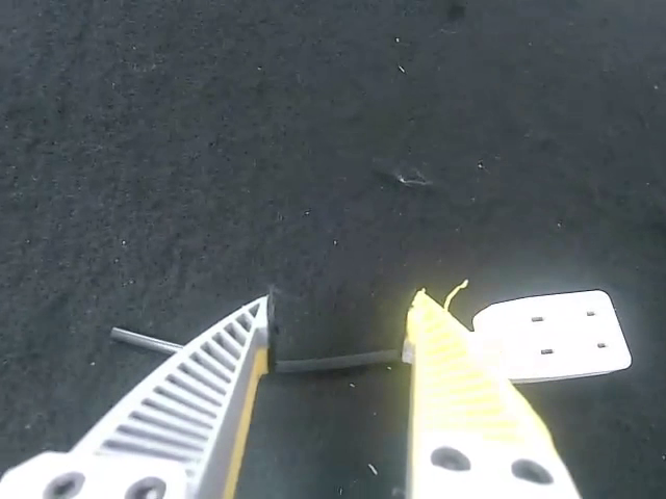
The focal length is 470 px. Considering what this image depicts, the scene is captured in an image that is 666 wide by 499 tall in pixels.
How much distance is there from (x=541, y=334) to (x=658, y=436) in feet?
0.191

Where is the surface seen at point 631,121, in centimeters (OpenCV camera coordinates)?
(16.4, -6.5, 25.1)

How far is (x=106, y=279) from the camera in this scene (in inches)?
7.15

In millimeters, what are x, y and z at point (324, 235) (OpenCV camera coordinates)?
(1, -3, 199)

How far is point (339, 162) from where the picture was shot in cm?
21.8

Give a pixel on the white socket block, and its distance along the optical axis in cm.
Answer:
[551,335], 17.4 cm

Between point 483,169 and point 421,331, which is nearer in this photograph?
point 421,331

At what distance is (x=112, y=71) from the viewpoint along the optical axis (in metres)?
0.231

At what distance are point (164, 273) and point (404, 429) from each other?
106 millimetres

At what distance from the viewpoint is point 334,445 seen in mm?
163

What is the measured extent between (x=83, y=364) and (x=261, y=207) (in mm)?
89

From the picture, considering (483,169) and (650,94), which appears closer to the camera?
(483,169)

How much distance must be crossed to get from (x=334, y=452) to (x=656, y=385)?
12.9 cm

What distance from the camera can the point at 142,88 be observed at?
0.227 m

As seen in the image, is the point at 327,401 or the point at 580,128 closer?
the point at 327,401

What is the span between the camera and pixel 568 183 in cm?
22.7

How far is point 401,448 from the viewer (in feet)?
0.540

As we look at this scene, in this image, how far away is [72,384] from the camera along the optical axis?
16.4 centimetres
